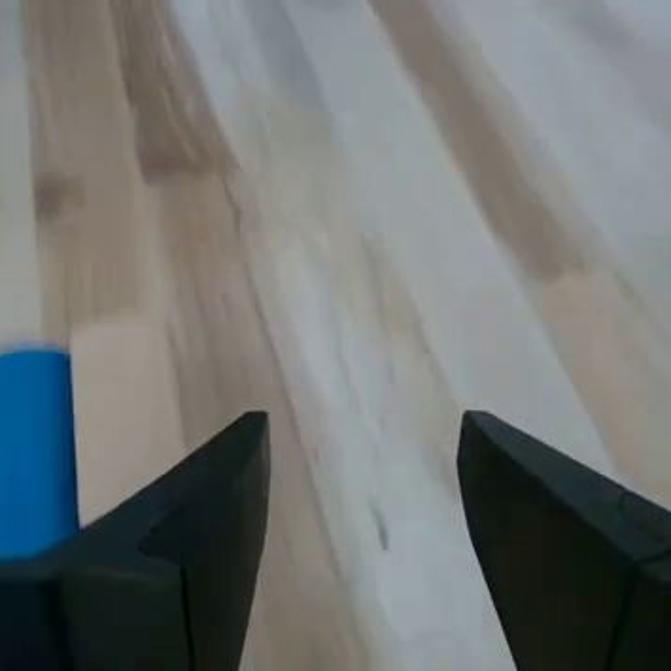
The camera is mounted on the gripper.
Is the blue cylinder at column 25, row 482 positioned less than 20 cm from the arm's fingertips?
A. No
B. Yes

B

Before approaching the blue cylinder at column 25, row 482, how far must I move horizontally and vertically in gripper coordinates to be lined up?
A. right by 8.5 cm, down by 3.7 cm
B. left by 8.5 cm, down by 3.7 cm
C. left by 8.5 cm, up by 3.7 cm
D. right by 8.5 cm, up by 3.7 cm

B

